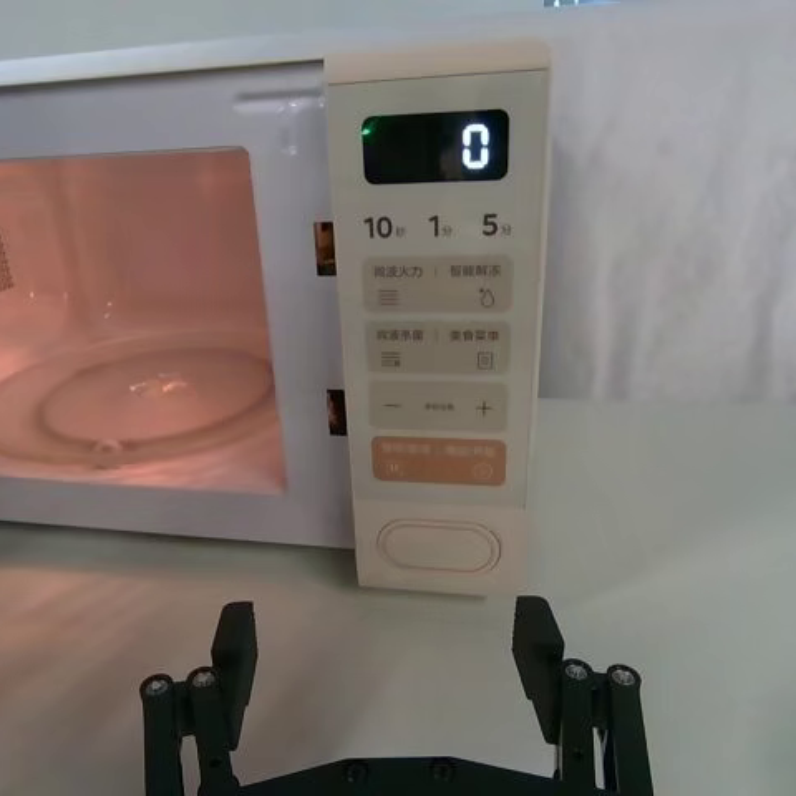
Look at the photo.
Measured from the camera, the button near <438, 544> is 30.7cm away.
